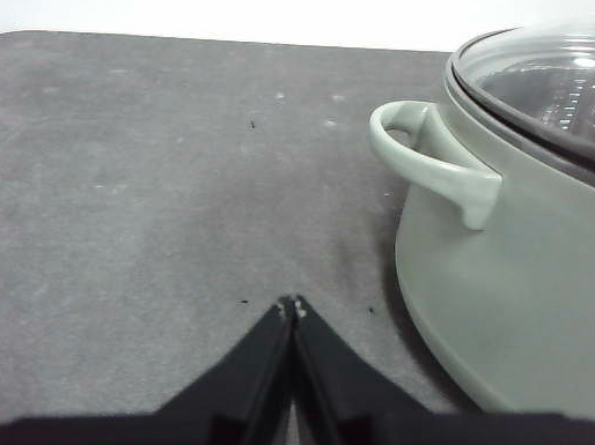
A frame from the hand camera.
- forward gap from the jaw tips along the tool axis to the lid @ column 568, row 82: 0.21 meters
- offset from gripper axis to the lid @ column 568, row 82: right 0.17 meters; up 0.03 meters
